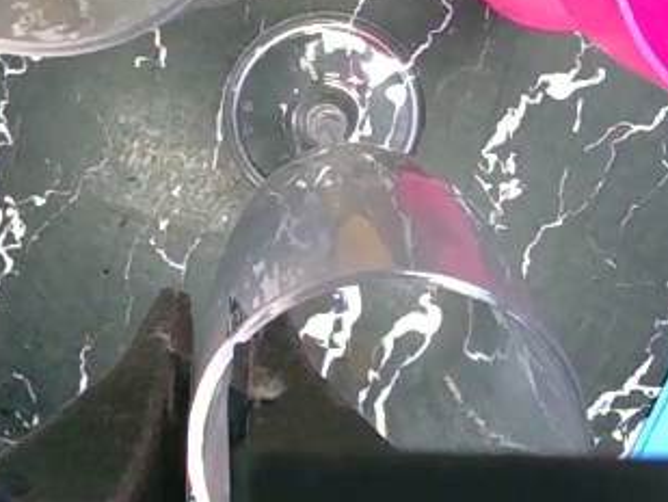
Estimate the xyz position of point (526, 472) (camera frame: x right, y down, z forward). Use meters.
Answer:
(0.007, 0.008, 0.035)

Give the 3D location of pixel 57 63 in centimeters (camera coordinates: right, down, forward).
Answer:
(-9.5, -6.4, 31.2)

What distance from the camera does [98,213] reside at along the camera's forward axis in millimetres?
329

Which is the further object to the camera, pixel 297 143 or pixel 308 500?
pixel 297 143

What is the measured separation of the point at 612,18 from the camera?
0.162 metres

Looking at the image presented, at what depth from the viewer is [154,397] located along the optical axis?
9.7 centimetres

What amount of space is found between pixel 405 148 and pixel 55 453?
0.842ft

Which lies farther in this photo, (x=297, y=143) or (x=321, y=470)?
(x=297, y=143)

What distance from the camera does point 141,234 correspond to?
0.332 m

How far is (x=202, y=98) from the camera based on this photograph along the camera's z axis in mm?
318

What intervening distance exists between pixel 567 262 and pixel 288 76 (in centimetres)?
12.1

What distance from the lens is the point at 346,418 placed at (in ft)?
0.305

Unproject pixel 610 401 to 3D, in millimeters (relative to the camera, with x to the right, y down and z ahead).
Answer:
(103, 56, 363)

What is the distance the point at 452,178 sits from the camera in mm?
333

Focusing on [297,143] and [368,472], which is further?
[297,143]

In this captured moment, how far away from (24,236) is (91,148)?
0.042 meters

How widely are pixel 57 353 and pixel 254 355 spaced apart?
251mm

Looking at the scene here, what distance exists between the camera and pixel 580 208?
339 mm

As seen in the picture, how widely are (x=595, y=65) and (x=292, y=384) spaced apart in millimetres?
251

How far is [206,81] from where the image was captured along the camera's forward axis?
1.038ft

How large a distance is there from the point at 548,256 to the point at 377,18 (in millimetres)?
106
